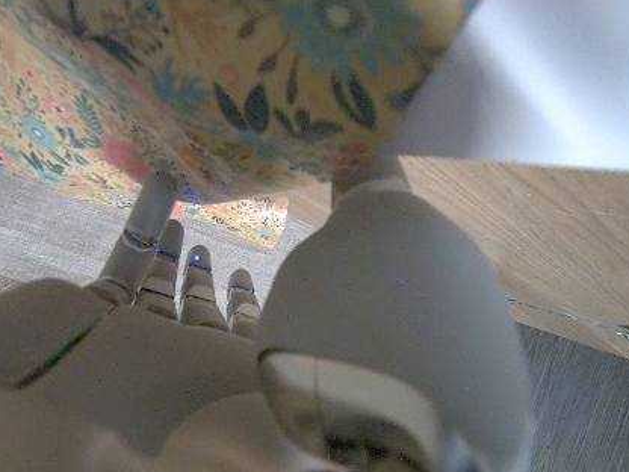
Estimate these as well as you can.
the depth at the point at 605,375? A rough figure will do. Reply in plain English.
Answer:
It's roughly 66 inches from the lens.
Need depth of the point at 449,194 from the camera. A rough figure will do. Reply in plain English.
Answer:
Somewhere near 9 inches.
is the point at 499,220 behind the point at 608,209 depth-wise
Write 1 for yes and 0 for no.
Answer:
1
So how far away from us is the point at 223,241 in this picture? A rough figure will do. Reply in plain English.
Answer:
I'd estimate 21 inches.
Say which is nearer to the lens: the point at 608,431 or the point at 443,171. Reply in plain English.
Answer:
Should be the point at 443,171.
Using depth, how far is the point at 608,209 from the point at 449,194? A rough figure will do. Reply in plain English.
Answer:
It's about 3 inches.
